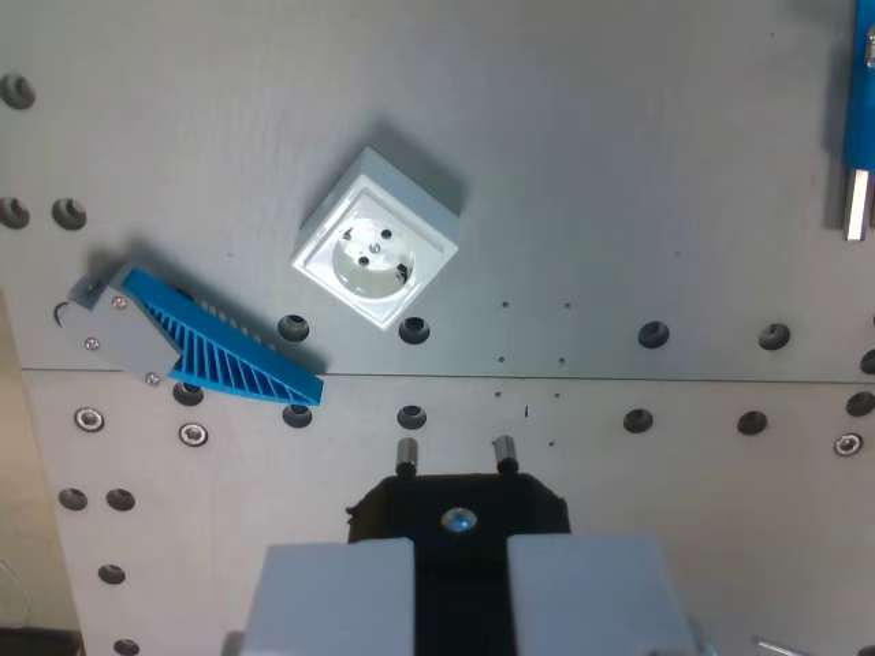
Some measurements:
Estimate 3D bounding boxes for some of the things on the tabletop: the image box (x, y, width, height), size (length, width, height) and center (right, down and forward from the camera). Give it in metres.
- white power socket: [291, 148, 168, 181], [0.062, 0.061, 0.052], [-0.031, -0.049, 0.427] m
- blue tool: [56, 265, 267, 141], [0.135, 0.043, 0.041], [-0.129, 0.009, 0.462] m

